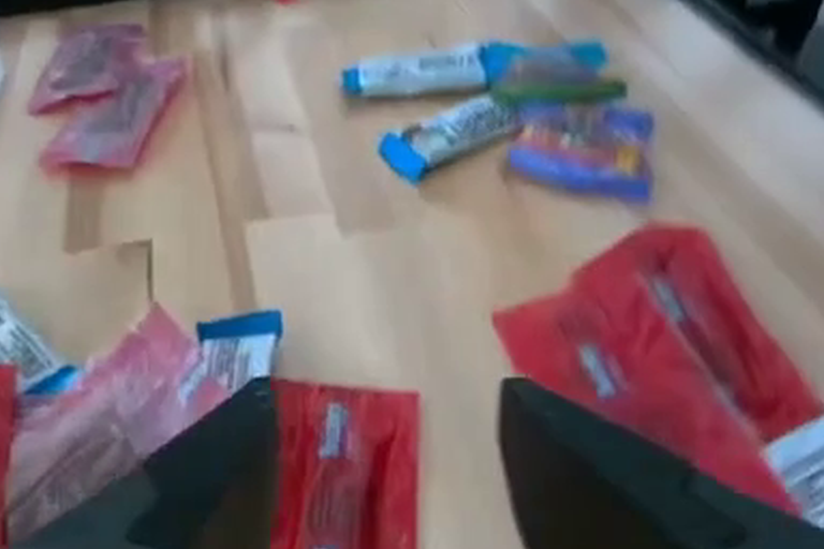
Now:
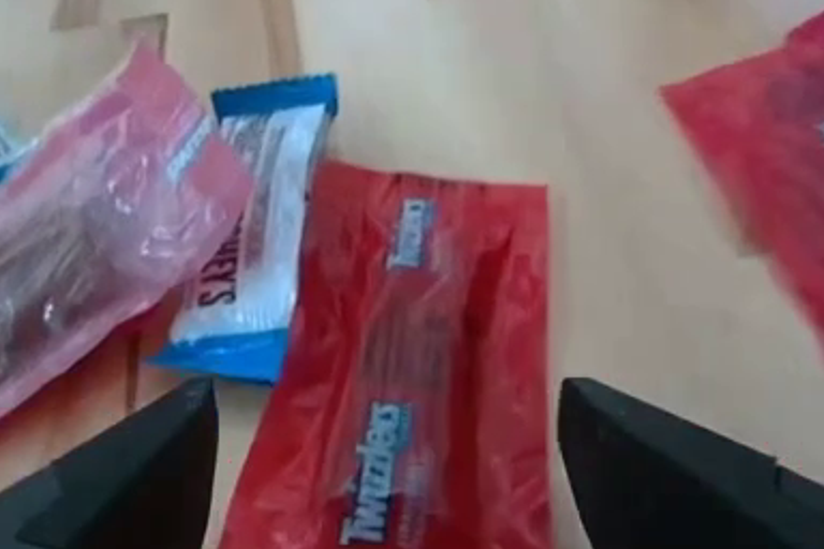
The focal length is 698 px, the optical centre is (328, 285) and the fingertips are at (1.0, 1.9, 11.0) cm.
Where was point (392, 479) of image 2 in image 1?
out of view
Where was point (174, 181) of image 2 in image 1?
[183, 404]
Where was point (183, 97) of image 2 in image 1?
[186, 345]
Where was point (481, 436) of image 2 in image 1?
out of view
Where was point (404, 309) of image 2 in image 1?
[331, 484]
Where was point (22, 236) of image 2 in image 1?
[84, 442]
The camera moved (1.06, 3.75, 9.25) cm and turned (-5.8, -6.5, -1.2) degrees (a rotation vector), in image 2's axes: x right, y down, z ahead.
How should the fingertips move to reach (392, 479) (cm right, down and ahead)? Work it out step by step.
Same point in image 1: out of view, so can't triangulate
Estimated depth ≈ 11.9 cm
Right of the camera = (x - centre x) · depth / focal length = (392 - 328) · 11.9 / 698 = 1.1 cm
Down from the camera = (y - centre y) · depth / focal length = (479 - 285) · 11.9 / 698 = 3.3 cm
Offset = (right, down, depth) - fingertips = (1.1, 3.3, 11.9) - (1.0, 1.9, 11.0) = (0.1, 1.4, 0.9) cm
Would closing now pinch that exact spot? maybe
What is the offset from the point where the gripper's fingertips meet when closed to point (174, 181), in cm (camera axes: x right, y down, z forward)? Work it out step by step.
Same point in image 1: (183, 404)
Lens distortion: small
With the camera's turn undone = (183, 404) rotated by (5.8, 6.5, 1.2) degrees = (264, 329)
Disparity in y = 329 - 181 = 148 px
Pixels from centre = 329 - 285 = 44 px
Depth = (focal length · move down - pixels from centre · move ahead) / disparity = (698 · 3.75 - 44 · 9.25) / 148 = (2617.5 - 407) / 148 = 2210.5 / 148 = 14.9 cm
Right of the camera = (x - centre x) · depth / focal length = (174 - 328) · 14.9 / 698 = -3.3 cm
Down from the camera = (y - centre y) · depth / focal length = (181 - 285) · 14.9 / 698 = -2.2 cm
Offset = (right, down, depth) - fingertips = (-3.3, -2.2, 14.9) - (1.0, 1.9, 11.0) = (-4.3, -4.1, 3.9) cm
Would closing now pinch that exact spot? no
